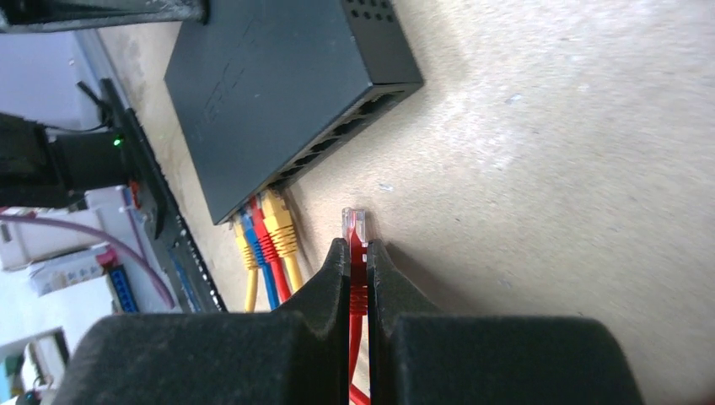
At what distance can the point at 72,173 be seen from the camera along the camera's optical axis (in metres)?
0.370

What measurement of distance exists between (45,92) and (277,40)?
0.717m

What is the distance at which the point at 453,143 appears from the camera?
116 millimetres

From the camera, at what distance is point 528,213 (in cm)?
10.4

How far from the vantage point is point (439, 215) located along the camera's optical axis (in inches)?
5.00

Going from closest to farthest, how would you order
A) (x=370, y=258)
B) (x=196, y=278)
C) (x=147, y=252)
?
(x=370, y=258)
(x=196, y=278)
(x=147, y=252)

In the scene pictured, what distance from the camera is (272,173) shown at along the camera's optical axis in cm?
15.5

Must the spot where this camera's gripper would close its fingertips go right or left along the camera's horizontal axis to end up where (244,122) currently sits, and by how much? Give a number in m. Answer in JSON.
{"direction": "left", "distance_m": 0.052}

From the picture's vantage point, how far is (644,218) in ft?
0.275

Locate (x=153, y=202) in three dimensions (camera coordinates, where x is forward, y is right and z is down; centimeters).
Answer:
(37.8, -22.0, -0.6)

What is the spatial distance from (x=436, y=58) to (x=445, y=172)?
0.118 feet

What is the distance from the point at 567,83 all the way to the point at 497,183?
1.27 inches

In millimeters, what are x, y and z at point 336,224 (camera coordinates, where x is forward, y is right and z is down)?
(172, -13, 8)

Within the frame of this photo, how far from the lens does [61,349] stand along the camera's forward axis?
6.332 ft

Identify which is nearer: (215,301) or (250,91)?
(250,91)

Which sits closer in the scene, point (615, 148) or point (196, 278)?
point (615, 148)

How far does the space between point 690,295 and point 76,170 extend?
0.474 meters

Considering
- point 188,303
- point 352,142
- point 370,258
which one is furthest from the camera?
point 188,303

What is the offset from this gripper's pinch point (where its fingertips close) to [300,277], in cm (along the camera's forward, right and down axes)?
(4.3, -3.1, 1.0)

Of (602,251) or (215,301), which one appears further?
(215,301)

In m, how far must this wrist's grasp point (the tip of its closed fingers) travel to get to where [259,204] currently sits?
0.070

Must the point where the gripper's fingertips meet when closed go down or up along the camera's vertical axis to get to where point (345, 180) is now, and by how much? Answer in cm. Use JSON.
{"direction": "up", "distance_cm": 3.8}

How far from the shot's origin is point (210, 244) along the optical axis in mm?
314

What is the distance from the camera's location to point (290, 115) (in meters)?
0.134

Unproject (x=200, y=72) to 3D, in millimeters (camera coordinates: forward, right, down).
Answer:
(185, -83, -69)

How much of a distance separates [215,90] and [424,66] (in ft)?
0.361
